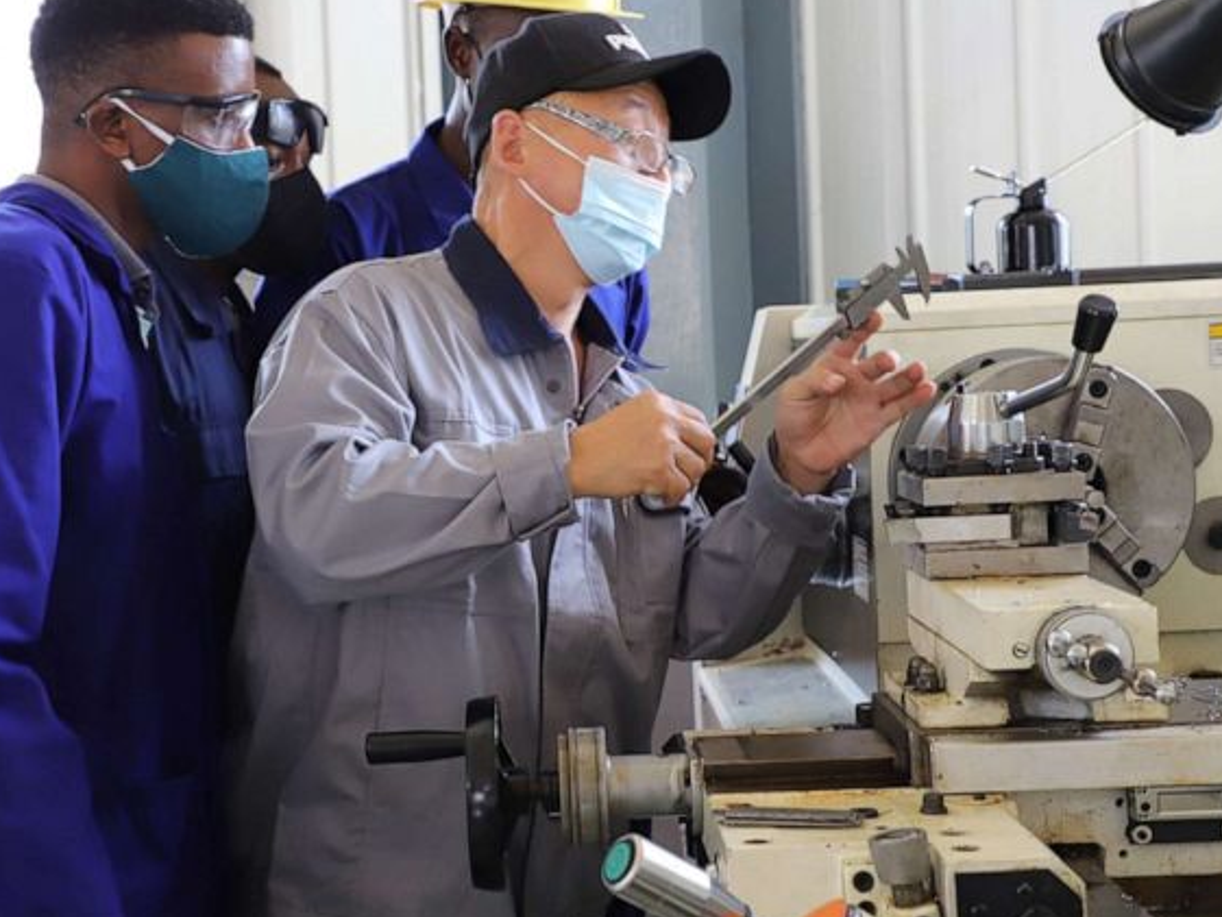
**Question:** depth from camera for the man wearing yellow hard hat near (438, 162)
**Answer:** 8.5 feet.

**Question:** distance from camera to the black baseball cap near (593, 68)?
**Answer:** 6.6 feet.

